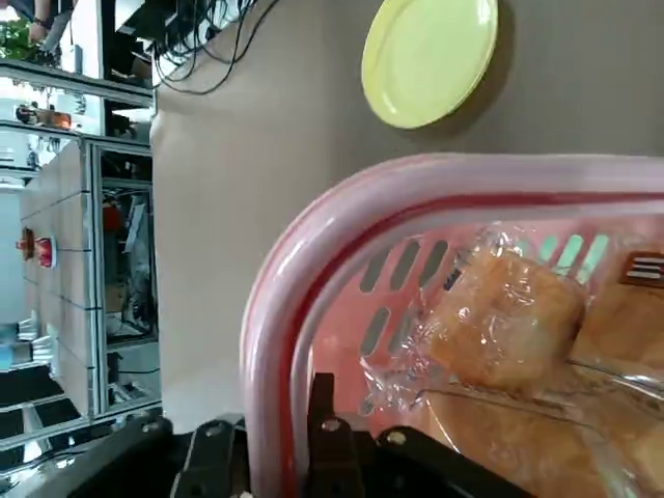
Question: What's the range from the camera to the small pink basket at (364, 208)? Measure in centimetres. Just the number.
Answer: 8.1

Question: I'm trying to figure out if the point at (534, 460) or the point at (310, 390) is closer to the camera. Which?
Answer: point at (310, 390)

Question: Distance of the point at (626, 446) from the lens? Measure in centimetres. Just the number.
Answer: 22.8

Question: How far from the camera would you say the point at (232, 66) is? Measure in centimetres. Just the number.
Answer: 81.8

